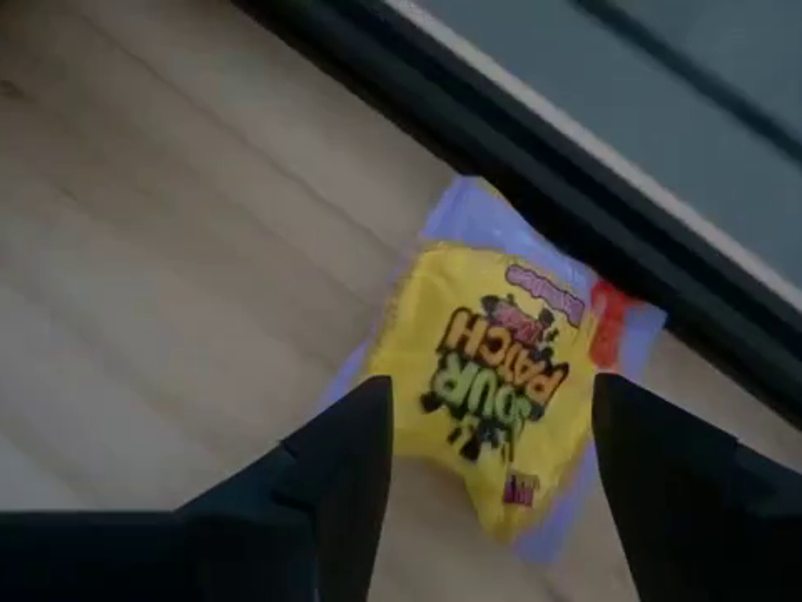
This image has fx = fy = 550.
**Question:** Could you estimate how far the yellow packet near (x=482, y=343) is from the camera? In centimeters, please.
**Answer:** 14 centimeters

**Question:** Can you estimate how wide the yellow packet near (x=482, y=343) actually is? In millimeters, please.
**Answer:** 64 millimeters

